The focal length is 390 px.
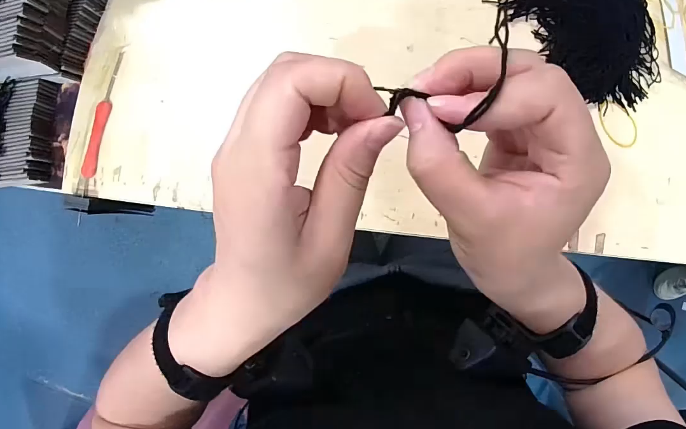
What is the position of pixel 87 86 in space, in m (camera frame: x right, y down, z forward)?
(-0.233, -0.113, 0.283)

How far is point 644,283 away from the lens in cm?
103.3

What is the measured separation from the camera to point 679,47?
0.28 m

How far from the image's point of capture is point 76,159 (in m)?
0.28

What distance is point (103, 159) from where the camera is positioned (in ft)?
0.93

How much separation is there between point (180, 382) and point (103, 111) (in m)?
0.23

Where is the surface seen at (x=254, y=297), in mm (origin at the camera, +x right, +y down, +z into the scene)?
(-37, 33, 155)

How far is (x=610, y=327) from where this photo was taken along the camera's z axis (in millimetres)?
232

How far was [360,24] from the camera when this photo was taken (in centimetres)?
28.9

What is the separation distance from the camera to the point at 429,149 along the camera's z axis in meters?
0.13

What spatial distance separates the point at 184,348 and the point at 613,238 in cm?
34.2

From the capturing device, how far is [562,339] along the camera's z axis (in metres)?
0.20

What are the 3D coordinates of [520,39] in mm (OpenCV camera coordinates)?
(146, -150, 282)

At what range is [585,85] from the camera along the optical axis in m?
0.28
